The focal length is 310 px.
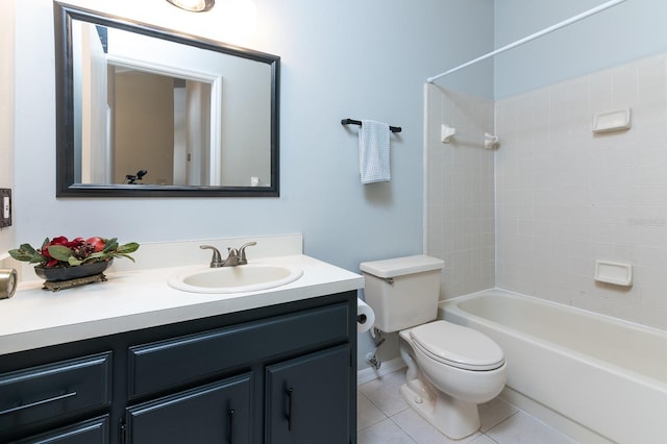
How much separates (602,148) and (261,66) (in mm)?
1978

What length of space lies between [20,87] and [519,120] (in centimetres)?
269

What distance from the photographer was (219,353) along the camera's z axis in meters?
0.87

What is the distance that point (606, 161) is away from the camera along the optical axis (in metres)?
1.81

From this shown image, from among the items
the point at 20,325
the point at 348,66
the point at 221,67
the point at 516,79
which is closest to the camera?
the point at 20,325

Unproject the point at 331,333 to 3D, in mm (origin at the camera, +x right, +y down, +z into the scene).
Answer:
(-5, 380, 1063)

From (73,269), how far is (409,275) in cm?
141

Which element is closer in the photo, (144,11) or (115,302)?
(115,302)

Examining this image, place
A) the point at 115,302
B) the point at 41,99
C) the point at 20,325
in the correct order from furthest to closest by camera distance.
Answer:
the point at 41,99 > the point at 115,302 > the point at 20,325

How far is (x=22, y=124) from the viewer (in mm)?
1050

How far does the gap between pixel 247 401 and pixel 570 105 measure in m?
2.40

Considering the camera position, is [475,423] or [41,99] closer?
[41,99]

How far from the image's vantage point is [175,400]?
0.82m

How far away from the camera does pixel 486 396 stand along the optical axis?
4.32 feet

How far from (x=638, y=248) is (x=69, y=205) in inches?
106

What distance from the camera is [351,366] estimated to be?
112cm

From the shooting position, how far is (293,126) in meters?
1.53

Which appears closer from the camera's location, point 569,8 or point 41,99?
point 41,99

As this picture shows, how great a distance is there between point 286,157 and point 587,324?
2021 millimetres

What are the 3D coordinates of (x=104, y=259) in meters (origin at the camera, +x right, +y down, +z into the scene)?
(-0.73, 0.12, 1.00)

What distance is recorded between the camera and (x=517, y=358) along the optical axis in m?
1.60

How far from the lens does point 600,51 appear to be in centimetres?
184

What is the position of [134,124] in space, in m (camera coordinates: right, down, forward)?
(-0.78, -0.38, 1.22)
